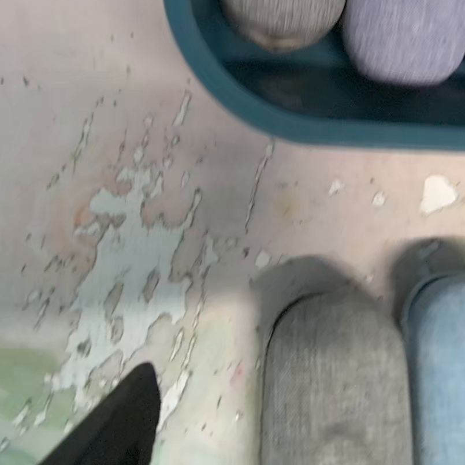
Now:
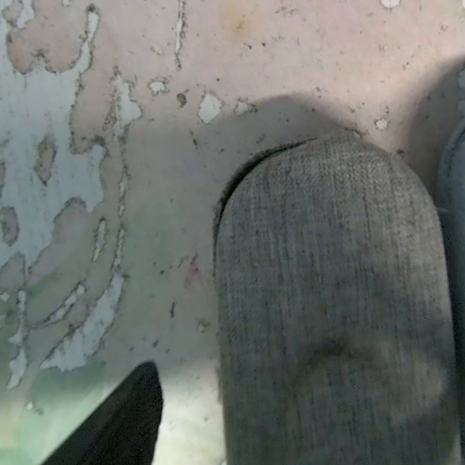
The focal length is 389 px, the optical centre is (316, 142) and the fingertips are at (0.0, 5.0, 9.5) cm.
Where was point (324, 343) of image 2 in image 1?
[334, 425]
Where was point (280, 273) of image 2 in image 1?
[310, 377]
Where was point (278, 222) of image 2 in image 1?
[310, 343]
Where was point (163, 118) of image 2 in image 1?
[232, 263]
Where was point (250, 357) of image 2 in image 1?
[287, 433]
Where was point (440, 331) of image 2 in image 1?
[404, 422]
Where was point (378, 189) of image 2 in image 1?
[370, 327]
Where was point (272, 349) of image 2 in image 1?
[301, 428]
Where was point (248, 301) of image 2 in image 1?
[289, 394]
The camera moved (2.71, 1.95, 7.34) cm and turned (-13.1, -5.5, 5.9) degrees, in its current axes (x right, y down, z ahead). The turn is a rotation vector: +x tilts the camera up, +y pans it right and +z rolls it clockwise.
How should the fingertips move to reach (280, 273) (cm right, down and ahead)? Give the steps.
Same point in image 1: (310, 377)
Lens distortion: small
With the camera's turn undone = (310, 377) rotated by (13.1, 5.5, -5.9) degrees = (364, 267)
Parallax in x = 364 - 280 = 84 px
Pixels from centre = 364 - 316 = 48 px
Depth = (focal length · move right - pixels from centre · move ahead) / parallax = (389 · 2.71 - 48 · 7.34) / 84 = (1054.19 - 352.32) / 84 = 701.87 / 84 = 8.4 cm
Right of the camera ≈ -0.8 cm
Down from the camera ≈ 2.6 cm
Offset = (right, down, depth) - fingertips = (-0.8, 2.6, 8.4) - (0.0, 5.0, 9.5) = (-0.8, -2.4, -1.1) cm
Would the fingertips close on that exact spot? no
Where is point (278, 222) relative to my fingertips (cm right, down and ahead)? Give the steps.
Same point in image 1: (310, 343)
Lens distortion: small
With the camera's turn undone = (310, 343) rotated by (13.1, 5.5, -5.9) degrees = (361, 239)
Parallax in x = 361 - 278 = 83 px
Pixels from centre = 361 - 316 = 45 px
Depth = (focal length · move right - pixels from centre · move ahead) / parallax = (389 · 2.71 - 45 · 7.34) / 83 = (1054.19 - 330.3) / 83 = 723.89 / 83 = 8.7 cm
Right of the camera = (x - centre x) · depth / focal length = (278 - 316) · 8.7 / 389 = -0.8 cm
Down from the camera = (y - centre y) · depth / focal length = (222 - 142) · 8.7 / 389 = 1.8 cm
Offset = (right, down, depth) - fingertips = (-0.8, 1.8, 8.7) - (0.0, 5.0, 9.5) = (-0.8, -3.2, -0.8) cm
Would the fingertips close on that exact spot? no
